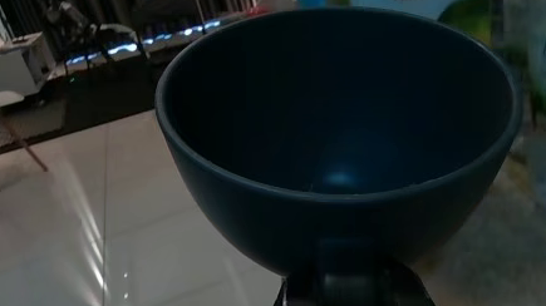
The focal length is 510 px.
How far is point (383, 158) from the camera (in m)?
0.171
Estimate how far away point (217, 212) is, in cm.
10.6
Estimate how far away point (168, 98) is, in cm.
11.8
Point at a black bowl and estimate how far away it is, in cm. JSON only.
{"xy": [343, 126], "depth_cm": 17.2}
